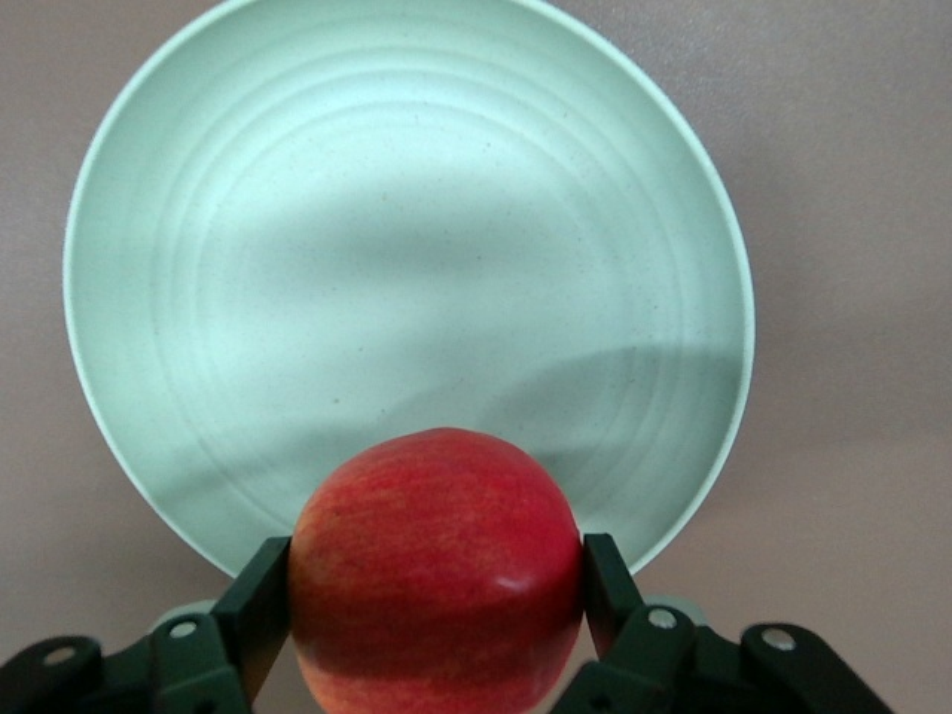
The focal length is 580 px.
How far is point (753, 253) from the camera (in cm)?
19.0
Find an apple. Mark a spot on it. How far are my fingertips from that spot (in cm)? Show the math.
Where the fingertips would meet: at (441, 569), depth ≈ 16.4 cm
Apple: at (435, 561), depth ≈ 12.3 cm
Forward = object depth - fingertip depth = 12.3 - 16.4 = -4.1 cm
Right of the fingertips ≈ 0.1 cm
Down from the fingertips ≈ -1.6 cm
Distance = √(forward² + right² + down²) = √((-4.1)² + 0.1² + (-1.6)²) = 4.4 cm
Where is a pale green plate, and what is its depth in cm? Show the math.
Location: (365, 222)
Edge pixels: (66, 287), (750, 282)
Span in pixels = √((750 - 66)² + (287 - 282)²) = 684 px
Physical span ≈ 21.9 cm
Depth = focal length × physical span / span in pixels = 580 × 21.9 / 684 = 18.6 cm
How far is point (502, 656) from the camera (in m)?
0.12
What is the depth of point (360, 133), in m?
0.19
